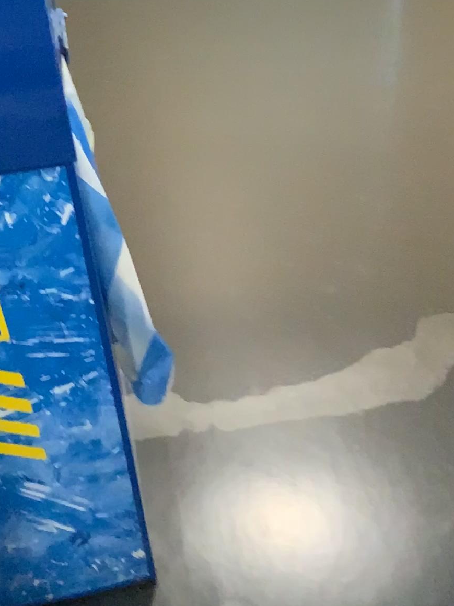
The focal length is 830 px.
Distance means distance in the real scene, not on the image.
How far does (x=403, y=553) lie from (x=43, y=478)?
25.7 inches

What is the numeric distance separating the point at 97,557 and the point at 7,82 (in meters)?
0.83

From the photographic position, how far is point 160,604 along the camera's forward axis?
142cm

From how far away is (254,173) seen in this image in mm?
2381

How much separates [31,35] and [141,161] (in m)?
1.65

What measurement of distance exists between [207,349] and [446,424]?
540 millimetres

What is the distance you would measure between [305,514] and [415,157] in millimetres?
1246

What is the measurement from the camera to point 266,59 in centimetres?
291

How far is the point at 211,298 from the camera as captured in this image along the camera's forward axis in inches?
78.5

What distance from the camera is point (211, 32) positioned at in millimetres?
3107

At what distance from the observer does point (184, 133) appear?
255 centimetres

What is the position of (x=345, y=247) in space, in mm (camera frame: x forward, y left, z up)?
(2107, -299, 141)

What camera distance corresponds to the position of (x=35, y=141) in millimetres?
862

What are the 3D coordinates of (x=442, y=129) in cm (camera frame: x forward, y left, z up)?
(250, -65, 52)

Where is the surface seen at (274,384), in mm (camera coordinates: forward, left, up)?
(1777, -101, -174)

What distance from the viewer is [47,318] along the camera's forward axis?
1.02 metres

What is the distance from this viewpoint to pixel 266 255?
6.90 feet
